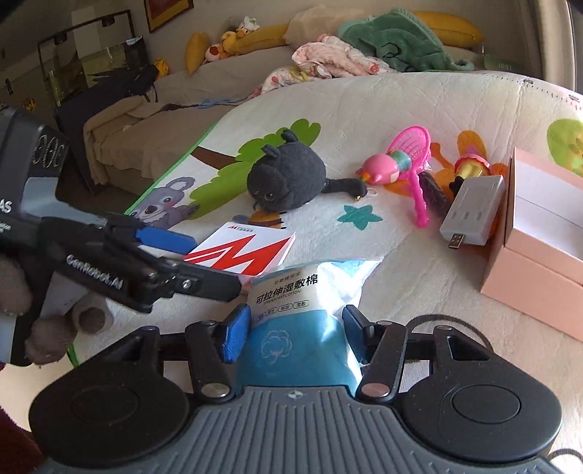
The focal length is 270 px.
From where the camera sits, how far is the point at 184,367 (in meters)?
0.17

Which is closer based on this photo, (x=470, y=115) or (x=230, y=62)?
(x=470, y=115)

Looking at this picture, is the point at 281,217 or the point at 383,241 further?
the point at 281,217

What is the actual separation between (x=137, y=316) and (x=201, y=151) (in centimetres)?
37.5

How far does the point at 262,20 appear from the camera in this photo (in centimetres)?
109.1

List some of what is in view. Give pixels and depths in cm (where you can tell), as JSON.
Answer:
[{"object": "blue cotton-pad packet", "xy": [302, 310], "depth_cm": 11.7}, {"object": "card box", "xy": [240, 251], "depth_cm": 23.9}, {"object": "black brush", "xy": [433, 190], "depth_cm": 27.0}, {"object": "yellow-red toy", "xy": [470, 168], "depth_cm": 25.7}, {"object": "pink toy", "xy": [379, 168], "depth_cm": 30.3}, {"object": "open pink container", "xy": [539, 237]}]

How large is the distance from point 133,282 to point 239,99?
1491 mm

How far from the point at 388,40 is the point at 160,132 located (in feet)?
3.72

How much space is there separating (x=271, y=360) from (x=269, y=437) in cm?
6.1

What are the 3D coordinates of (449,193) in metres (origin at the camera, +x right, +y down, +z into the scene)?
(0.189, -0.065, 0.294)

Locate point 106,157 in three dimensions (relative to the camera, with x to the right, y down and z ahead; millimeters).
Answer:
(-1272, -588, 1431)

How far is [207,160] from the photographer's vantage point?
460 millimetres

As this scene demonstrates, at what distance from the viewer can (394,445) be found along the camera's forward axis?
1.52 inches

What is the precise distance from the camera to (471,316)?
0.566 ft

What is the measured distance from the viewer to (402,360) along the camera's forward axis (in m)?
0.07

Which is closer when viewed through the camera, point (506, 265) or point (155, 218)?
point (506, 265)

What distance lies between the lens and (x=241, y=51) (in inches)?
46.79

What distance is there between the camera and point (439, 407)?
0.152ft
